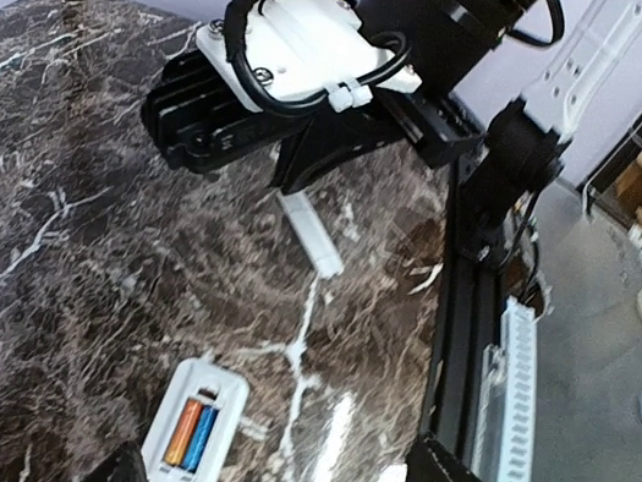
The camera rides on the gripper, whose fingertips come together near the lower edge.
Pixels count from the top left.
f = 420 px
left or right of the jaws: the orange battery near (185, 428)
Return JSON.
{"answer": "left"}
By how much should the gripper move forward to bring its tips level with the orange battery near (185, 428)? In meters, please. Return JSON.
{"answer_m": 0.103}
